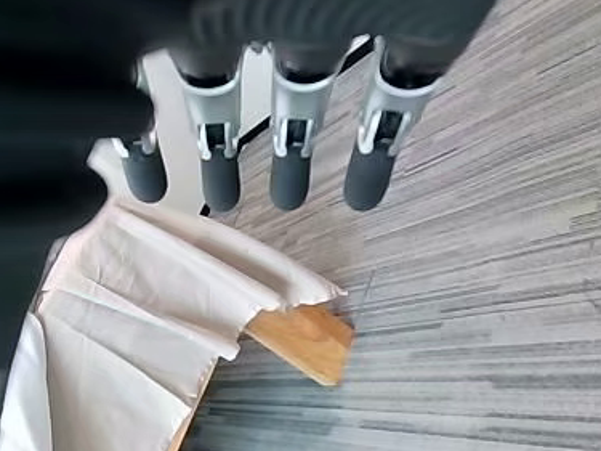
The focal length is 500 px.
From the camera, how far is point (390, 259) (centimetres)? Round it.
The depth is 108cm.
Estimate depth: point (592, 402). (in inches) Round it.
Its depth is about 26in.
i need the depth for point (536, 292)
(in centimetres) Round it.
Estimated at 81cm.
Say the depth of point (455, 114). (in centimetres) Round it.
I'd say 125cm.
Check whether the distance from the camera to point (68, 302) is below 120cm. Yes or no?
Yes.
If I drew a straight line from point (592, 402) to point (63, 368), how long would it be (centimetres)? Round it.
The distance is about 68cm.
